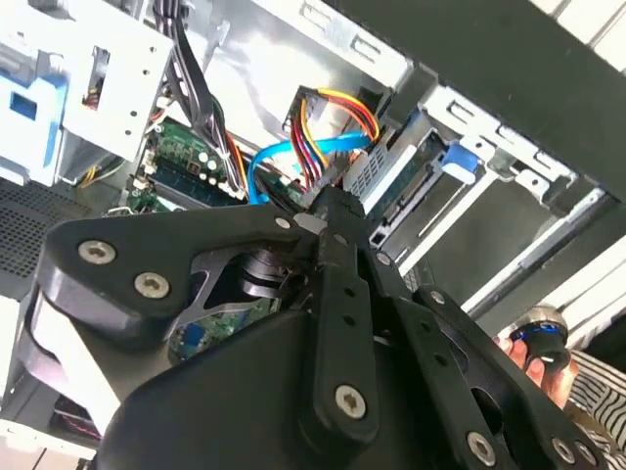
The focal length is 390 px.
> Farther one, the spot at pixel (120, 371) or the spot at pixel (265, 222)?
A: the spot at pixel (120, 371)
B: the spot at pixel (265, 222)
B
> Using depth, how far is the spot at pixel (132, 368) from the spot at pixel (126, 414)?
0.013 meters.
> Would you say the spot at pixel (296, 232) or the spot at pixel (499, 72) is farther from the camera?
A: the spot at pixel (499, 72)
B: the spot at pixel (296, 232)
A
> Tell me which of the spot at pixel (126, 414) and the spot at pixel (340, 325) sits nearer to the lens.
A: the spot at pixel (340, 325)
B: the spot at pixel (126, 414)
B
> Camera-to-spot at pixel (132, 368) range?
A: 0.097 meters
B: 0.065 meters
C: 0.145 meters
B
